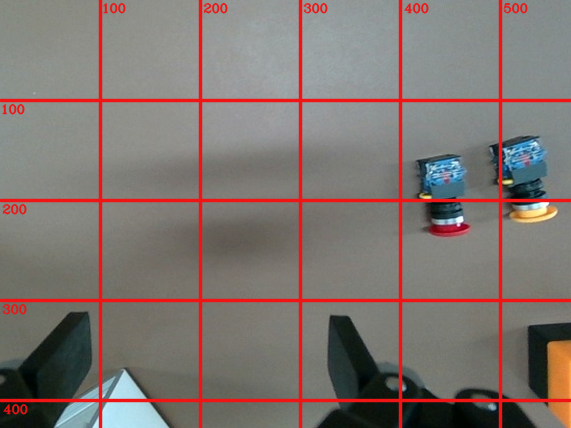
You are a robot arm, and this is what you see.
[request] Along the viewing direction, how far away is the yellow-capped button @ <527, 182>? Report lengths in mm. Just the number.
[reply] 390
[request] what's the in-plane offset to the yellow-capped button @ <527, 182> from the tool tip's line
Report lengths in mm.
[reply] 292 to the right; 28 up
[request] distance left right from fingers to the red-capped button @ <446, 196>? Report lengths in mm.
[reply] 215 to the right
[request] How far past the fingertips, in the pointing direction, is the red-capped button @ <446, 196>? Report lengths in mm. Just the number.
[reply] 231
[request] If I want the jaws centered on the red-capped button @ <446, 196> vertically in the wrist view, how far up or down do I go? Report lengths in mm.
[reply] 14 up
